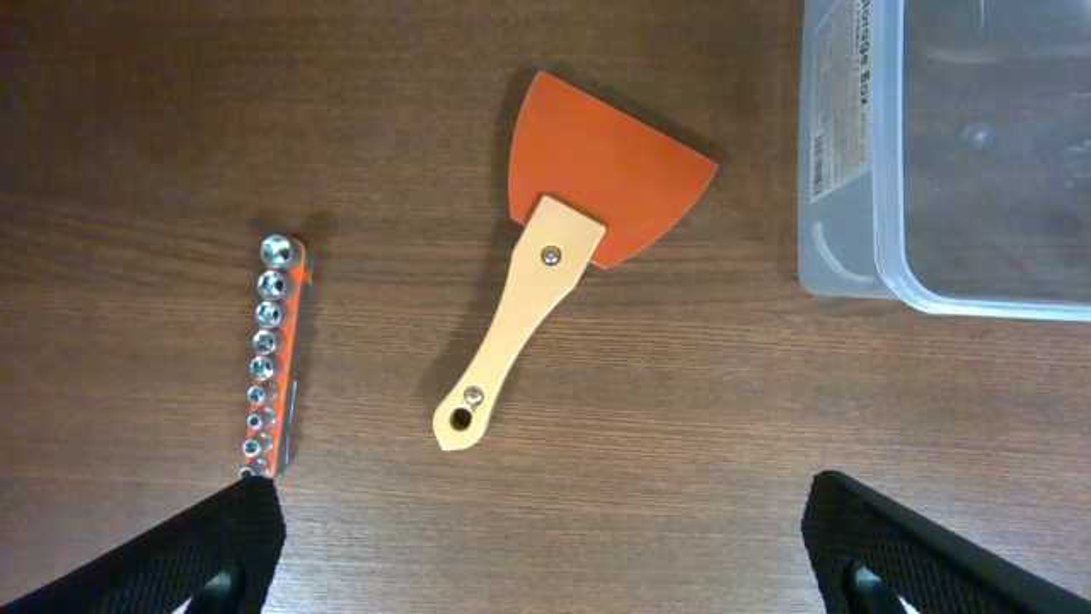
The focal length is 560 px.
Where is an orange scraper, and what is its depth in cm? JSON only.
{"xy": [607, 181], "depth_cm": 26.4}
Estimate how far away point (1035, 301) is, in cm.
26.6
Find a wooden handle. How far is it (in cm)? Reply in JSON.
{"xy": [563, 236], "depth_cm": 26.1}
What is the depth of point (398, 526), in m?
0.276
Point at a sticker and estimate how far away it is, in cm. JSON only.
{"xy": [839, 99], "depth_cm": 21.8}
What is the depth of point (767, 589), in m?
0.267
